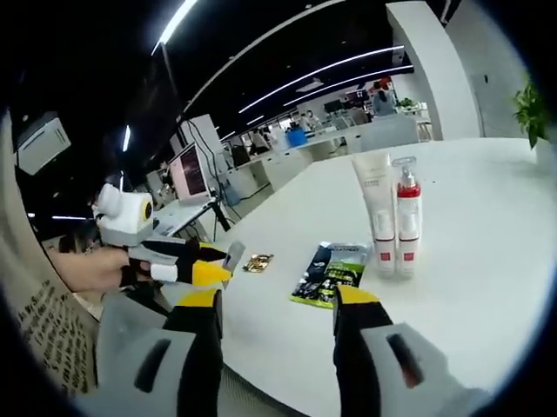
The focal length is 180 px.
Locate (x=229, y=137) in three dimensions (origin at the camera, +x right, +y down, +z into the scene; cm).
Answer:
(-154.4, -227.2, 548.6)

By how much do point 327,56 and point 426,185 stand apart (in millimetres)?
4460

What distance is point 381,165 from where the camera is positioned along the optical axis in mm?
226

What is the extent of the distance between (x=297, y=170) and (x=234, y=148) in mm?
1590

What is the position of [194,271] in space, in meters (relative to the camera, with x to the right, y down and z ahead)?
(-0.095, 0.074, 0.187)

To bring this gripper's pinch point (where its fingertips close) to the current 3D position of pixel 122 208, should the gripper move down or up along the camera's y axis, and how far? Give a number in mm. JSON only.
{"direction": "up", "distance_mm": 54}

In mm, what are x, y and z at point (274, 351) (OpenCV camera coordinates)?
(-4, 208, 204)

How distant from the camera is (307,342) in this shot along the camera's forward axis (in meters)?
0.202

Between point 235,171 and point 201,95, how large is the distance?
2.045m

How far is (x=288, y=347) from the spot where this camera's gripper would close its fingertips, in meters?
0.163

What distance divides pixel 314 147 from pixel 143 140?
8.982 feet

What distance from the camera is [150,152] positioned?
0.679m

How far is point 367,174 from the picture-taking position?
244mm

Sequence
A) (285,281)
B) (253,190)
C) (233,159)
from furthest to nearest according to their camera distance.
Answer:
(253,190) → (233,159) → (285,281)

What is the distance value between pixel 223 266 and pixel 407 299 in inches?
10.65

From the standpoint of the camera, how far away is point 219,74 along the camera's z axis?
2.640 meters

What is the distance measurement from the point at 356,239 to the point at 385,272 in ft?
0.446

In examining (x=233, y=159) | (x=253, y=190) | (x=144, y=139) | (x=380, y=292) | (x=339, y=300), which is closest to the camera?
(x=339, y=300)

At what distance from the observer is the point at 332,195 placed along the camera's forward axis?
0.618 meters

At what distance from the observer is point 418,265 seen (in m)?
0.226

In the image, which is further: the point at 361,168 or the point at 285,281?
the point at 285,281

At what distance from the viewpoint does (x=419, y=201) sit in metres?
0.201

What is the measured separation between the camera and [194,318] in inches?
2.76

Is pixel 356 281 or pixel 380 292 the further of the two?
pixel 356 281

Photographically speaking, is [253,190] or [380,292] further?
[253,190]

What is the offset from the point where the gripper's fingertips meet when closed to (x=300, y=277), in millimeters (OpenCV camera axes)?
(34, 79, 205)

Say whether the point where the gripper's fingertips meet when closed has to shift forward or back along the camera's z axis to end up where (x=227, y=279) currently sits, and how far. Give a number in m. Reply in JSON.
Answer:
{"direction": "forward", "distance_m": 0.074}
